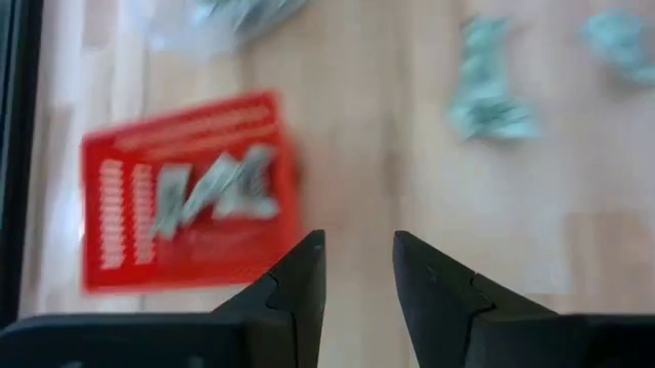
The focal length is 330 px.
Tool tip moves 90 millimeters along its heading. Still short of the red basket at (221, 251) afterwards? Yes.
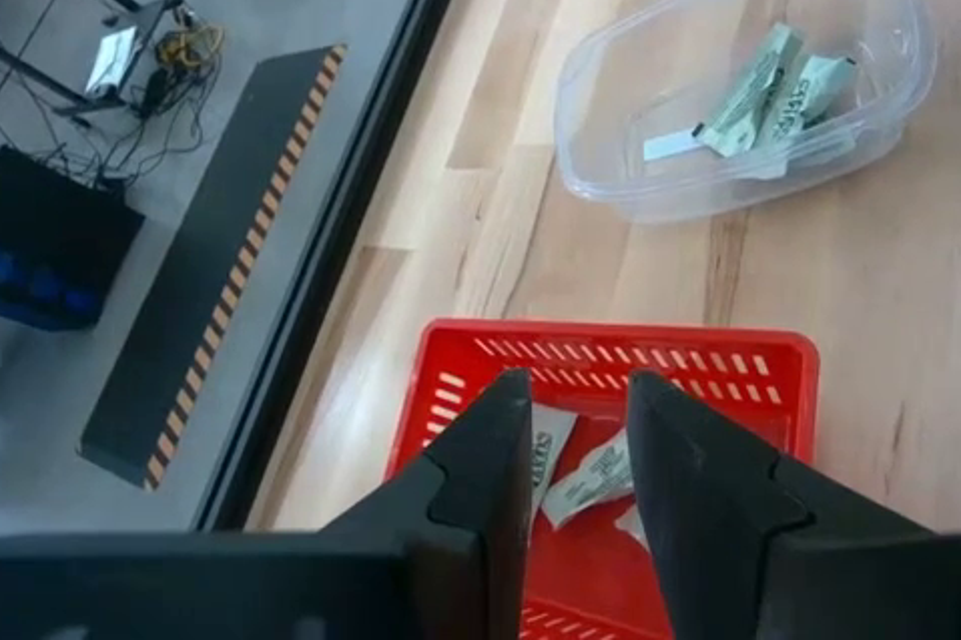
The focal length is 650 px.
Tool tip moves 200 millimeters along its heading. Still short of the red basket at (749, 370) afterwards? No.
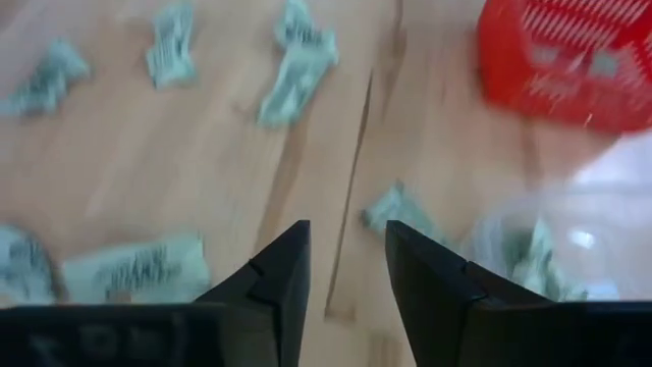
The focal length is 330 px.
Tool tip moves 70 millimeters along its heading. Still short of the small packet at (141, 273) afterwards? No.
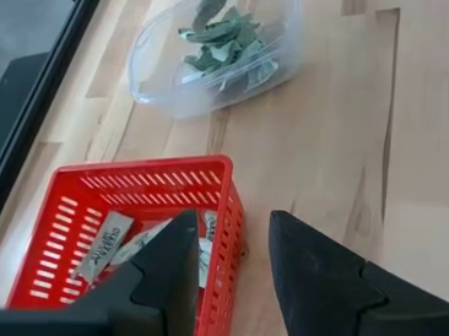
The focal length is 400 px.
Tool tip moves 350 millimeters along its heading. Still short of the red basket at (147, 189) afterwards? No.
